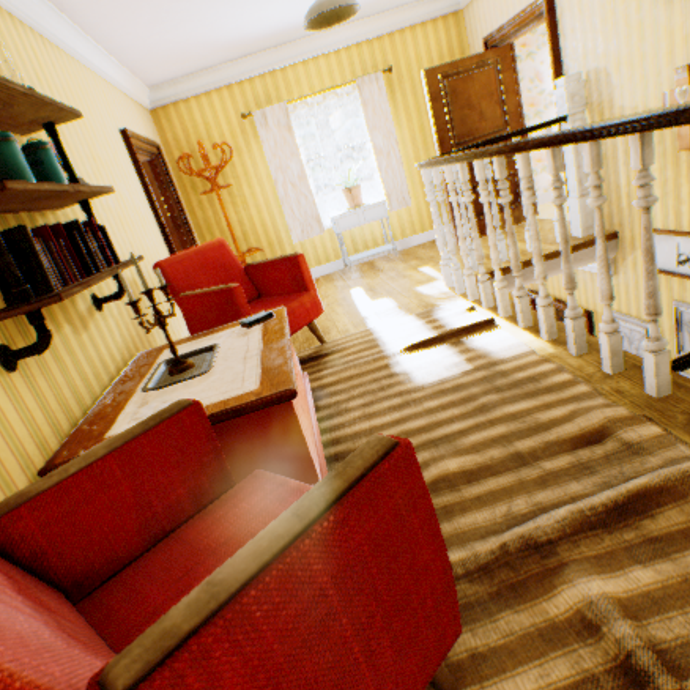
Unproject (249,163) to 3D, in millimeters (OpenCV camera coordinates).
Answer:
(-1433, -2685, 7642)

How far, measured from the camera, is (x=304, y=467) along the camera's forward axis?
220cm

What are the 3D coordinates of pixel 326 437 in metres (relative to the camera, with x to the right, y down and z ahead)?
(-0.11, 0.55, 2.96)

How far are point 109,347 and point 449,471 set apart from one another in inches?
88.0

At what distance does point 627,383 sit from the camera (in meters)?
2.65

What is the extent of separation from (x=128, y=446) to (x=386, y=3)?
735cm

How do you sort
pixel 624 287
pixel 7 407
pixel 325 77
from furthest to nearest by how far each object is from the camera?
1. pixel 325 77
2. pixel 624 287
3. pixel 7 407

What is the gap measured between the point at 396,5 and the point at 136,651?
8251 mm

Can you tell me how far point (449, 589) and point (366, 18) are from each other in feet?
26.1

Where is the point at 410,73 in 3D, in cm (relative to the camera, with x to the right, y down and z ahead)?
(94, -393, 763)

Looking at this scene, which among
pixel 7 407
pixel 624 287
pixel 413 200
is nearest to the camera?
pixel 7 407

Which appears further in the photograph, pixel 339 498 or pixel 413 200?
pixel 413 200

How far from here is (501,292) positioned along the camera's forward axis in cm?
401

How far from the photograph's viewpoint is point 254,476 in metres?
1.72

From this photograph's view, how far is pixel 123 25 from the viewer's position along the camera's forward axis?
4838 mm

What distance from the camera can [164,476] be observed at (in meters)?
1.54

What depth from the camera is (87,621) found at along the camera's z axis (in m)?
1.18

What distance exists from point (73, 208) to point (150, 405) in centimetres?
177

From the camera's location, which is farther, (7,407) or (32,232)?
(32,232)

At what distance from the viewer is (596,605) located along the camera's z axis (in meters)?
1.45

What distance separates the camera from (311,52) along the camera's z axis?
289 inches

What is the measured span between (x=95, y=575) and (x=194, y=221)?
7027 millimetres

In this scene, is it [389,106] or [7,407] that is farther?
[389,106]
